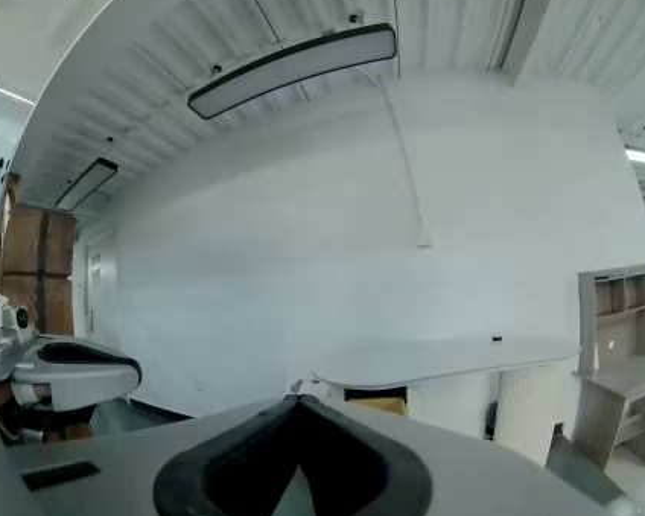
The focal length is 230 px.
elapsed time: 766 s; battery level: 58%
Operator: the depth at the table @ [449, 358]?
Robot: Roughly 2.8 ft
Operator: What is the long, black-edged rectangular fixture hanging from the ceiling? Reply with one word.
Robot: Light
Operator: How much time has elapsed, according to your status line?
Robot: The elapsed time is 766 s.
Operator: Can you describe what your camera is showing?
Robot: It is a wide-angle view of a room with a large white wall, long light fixtures under a corrugated white ceiling, a white table with a rounded top, a wooden shelving unit on the right and brown boxes on the left.
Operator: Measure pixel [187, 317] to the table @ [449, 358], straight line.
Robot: Roughly 6.1 ft
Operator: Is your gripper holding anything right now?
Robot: No, nothing can be seen held in the gripper.
